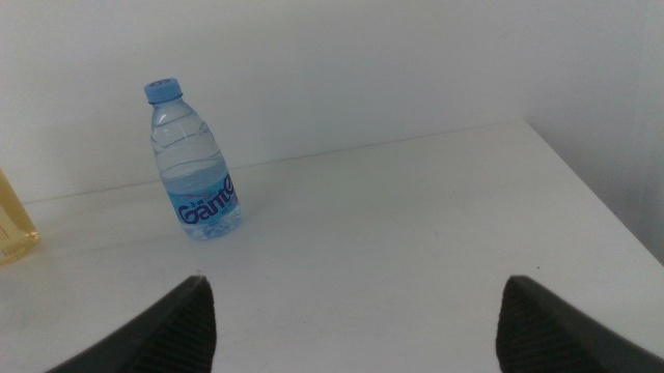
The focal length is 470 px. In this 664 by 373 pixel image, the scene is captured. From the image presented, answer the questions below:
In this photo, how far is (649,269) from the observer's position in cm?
34.7

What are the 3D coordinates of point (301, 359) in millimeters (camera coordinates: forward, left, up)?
(332, 17, -120)

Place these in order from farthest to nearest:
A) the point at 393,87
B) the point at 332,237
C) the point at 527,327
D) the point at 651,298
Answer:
the point at 393,87, the point at 332,237, the point at 651,298, the point at 527,327

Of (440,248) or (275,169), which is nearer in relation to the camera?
(440,248)

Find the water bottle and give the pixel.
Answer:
(194, 161)

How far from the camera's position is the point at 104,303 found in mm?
435

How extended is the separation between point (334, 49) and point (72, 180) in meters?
0.415

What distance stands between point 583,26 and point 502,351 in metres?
0.581

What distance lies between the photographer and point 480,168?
0.534m

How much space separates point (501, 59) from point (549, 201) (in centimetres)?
22.3

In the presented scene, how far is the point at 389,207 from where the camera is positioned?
494 millimetres

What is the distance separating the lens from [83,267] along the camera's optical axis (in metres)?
0.499

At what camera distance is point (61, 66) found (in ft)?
1.937

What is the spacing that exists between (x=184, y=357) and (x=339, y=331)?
0.263 meters

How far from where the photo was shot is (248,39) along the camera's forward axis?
57.5cm

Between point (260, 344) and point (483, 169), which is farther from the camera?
point (483, 169)

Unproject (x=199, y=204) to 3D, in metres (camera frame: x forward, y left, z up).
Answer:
(0.479, 0.128, -0.016)

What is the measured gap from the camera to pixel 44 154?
651 millimetres
